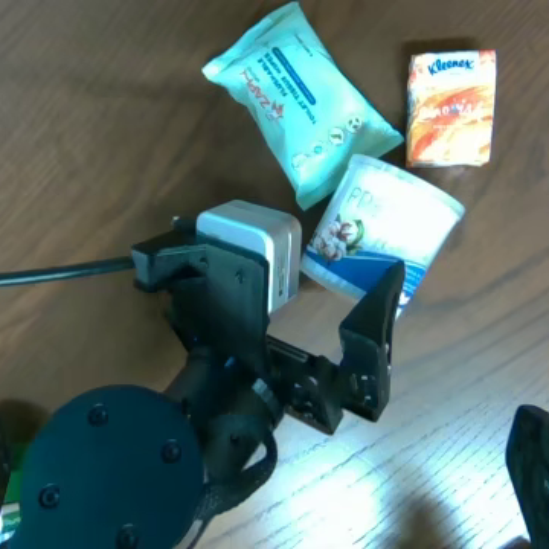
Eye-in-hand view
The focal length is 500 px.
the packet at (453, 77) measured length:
7.4 centimeters.
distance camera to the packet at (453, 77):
32.3 centimeters.
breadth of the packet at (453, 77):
5.2 centimeters.
